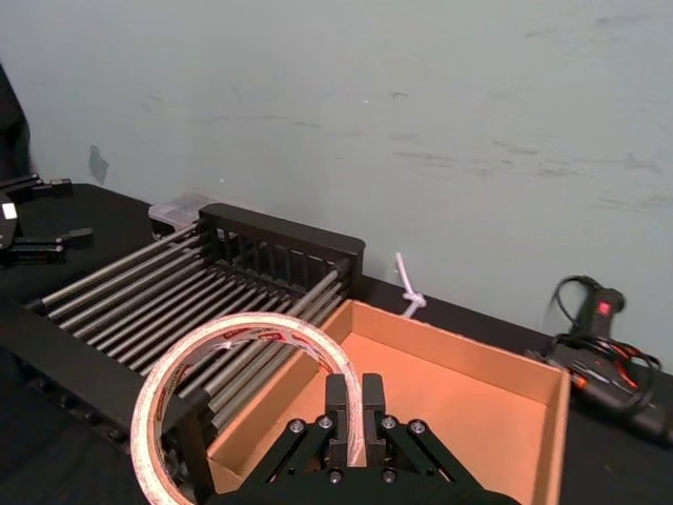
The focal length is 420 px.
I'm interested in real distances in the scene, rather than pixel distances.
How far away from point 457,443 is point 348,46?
382 mm

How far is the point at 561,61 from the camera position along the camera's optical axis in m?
0.330

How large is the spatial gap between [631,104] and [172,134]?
0.583 m

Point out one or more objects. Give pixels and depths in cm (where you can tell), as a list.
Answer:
- ring (243, 331)
- black box (279, 233): 43.6 cm

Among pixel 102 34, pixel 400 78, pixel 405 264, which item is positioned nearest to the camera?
pixel 400 78

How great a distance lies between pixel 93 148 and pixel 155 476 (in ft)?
2.622

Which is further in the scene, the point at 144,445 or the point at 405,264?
the point at 405,264

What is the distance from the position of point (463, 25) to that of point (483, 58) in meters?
0.033

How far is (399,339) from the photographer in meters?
0.398

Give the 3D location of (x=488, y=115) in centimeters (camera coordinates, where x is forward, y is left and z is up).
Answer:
(37.6, -13.6, 13.1)

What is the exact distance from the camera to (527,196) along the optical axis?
1.268ft

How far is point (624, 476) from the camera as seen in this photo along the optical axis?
29.0cm

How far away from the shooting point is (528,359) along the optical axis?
0.339 metres

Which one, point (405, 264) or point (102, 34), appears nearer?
point (405, 264)

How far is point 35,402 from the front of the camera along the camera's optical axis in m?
0.353

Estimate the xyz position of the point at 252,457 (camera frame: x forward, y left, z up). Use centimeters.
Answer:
(30.5, 6.4, -14.7)

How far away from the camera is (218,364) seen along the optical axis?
37.0 centimetres

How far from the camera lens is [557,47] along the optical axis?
327 mm
